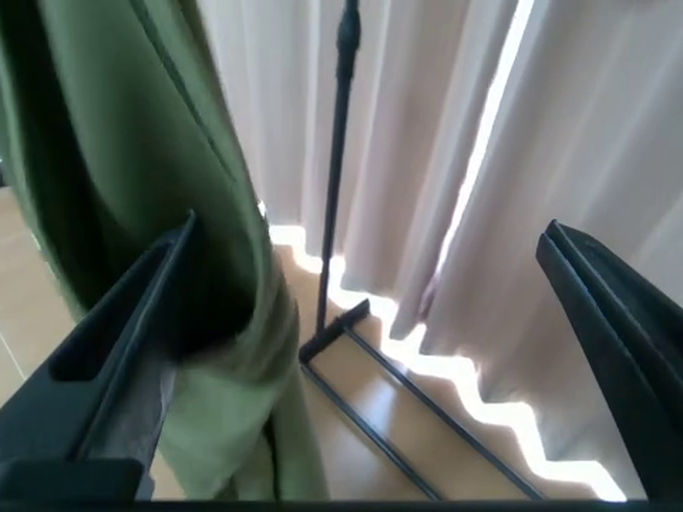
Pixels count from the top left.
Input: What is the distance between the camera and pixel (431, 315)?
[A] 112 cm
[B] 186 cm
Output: [A]
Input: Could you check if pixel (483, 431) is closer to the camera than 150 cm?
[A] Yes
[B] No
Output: [A]
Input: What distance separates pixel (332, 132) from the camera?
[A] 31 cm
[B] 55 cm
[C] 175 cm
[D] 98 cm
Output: [D]
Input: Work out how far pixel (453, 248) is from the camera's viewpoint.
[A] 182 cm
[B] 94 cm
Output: [B]
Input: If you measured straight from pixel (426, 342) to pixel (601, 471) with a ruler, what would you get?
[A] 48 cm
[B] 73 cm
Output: [A]
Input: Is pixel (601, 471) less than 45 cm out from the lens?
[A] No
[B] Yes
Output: [A]
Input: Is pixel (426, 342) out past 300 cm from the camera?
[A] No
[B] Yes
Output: [A]
